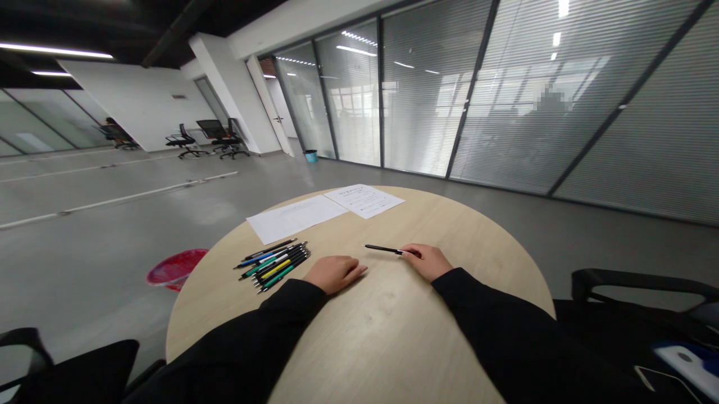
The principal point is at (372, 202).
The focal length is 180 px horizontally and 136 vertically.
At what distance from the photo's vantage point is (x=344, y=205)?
2.331 ft

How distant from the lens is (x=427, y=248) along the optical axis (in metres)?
0.394

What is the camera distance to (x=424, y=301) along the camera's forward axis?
356 millimetres

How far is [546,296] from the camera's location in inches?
14.13

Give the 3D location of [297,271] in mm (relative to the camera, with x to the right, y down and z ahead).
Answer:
(-176, 215, 424)

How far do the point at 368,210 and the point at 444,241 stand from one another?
296 mm

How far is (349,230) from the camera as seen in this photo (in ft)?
1.876

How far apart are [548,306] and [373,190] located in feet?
2.243

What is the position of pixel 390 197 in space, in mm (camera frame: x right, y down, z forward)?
(75, -28, 763)

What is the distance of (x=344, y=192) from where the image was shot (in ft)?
2.694

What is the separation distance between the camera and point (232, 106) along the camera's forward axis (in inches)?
163.72

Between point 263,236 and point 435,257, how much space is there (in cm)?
49.1

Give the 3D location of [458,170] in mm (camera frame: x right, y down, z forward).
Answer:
(1219, -613, 2553)

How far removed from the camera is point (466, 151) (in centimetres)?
274.4

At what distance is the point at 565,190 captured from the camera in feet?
6.362
